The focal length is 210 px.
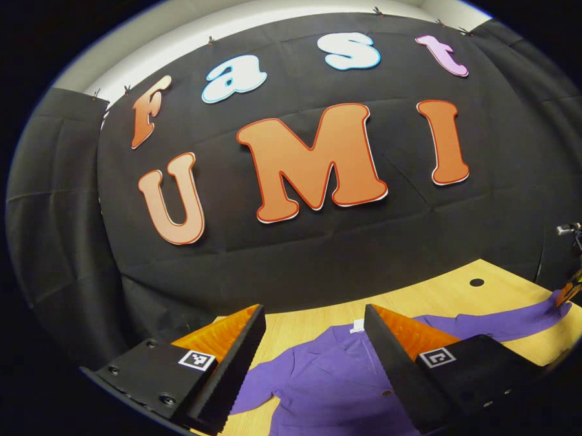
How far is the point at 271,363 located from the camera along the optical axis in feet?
1.418

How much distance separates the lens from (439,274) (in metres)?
0.605

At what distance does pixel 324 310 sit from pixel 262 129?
70.7cm

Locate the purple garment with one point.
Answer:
(339, 376)

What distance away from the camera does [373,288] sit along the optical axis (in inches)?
25.74

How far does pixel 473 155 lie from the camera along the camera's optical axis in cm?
46.0

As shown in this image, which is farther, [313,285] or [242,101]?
[313,285]

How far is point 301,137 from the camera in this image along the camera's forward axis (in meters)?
0.540

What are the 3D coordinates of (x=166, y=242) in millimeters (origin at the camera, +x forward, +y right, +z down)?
(700, -491, 106)

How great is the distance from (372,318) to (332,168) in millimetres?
494

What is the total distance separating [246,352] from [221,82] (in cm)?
78.9

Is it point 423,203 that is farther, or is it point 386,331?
point 423,203

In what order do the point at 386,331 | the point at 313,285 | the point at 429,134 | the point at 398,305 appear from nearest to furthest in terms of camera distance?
the point at 386,331 → the point at 429,134 → the point at 398,305 → the point at 313,285

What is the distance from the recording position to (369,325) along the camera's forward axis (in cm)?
12.3

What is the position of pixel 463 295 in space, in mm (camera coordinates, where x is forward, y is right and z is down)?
(429, 529, 279)

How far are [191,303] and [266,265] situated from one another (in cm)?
46.4

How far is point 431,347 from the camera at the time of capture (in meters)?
0.066

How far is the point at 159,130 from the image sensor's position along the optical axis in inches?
23.84
